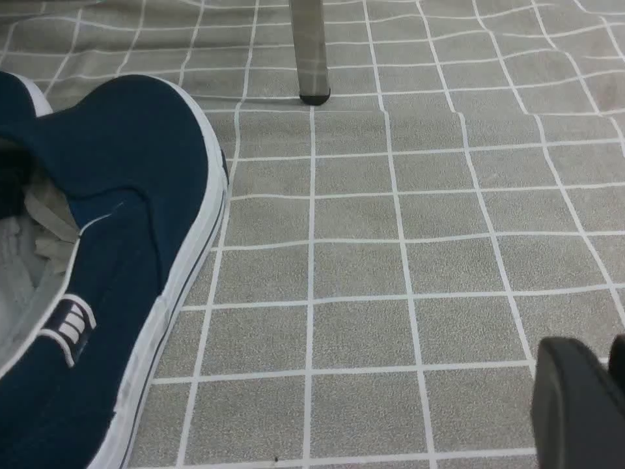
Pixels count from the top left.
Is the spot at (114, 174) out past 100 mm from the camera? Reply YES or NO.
YES.
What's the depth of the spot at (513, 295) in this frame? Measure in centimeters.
27.8 cm.
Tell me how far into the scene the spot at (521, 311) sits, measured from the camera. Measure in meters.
0.270 m.
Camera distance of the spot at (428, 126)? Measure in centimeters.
39.3 cm.
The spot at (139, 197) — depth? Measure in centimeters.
26.5 cm.
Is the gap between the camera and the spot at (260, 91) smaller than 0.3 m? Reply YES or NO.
NO.
